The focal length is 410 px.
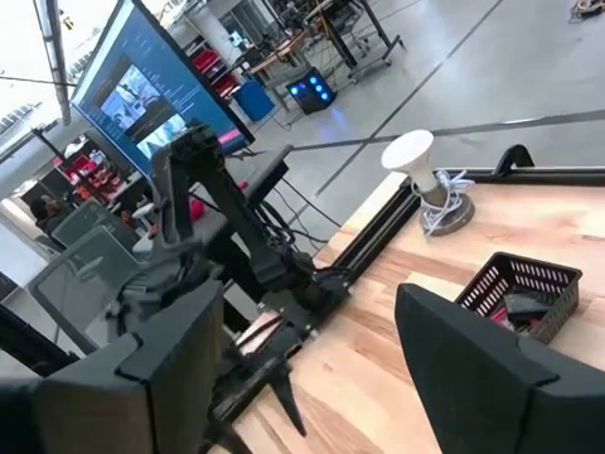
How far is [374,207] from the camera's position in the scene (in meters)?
0.984

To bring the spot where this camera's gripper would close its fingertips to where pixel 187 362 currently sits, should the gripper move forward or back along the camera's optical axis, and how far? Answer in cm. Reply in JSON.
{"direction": "back", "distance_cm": 3.5}

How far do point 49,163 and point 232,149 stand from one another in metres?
4.438

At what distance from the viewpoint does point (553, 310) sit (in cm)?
48.2

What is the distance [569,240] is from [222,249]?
30.74 inches

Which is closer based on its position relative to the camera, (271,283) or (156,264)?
(156,264)

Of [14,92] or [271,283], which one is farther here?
[14,92]

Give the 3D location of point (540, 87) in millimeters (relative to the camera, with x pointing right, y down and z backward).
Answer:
(1554, -915, -2795)

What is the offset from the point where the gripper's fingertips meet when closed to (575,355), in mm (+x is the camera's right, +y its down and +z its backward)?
(301, 124, -366)

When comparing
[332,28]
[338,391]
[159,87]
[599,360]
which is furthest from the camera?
[332,28]

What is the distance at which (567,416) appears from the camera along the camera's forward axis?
2.15 inches

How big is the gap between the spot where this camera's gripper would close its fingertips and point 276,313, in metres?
0.795

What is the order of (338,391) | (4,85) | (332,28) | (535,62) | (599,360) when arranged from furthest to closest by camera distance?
(332,28), (4,85), (535,62), (338,391), (599,360)

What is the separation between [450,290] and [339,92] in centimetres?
509.5

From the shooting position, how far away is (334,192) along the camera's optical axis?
325.2 cm

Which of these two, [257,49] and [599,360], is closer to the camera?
[599,360]

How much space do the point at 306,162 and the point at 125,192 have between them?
1780 mm

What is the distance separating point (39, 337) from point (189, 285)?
0.896 feet

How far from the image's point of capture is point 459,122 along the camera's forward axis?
3.070 metres

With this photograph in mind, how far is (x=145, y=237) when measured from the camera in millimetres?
1424

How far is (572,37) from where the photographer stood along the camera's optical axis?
3036 millimetres

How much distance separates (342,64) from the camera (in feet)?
17.705

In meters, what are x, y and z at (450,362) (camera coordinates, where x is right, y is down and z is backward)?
(0.029, 0.026, -0.081)

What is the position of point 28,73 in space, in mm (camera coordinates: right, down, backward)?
(-2695, -1508, -3818)

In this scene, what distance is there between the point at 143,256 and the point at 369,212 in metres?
0.901

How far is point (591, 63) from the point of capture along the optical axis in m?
2.655

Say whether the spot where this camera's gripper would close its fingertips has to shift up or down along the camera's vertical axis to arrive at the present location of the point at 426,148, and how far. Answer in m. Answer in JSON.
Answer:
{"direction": "up", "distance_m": 0.149}
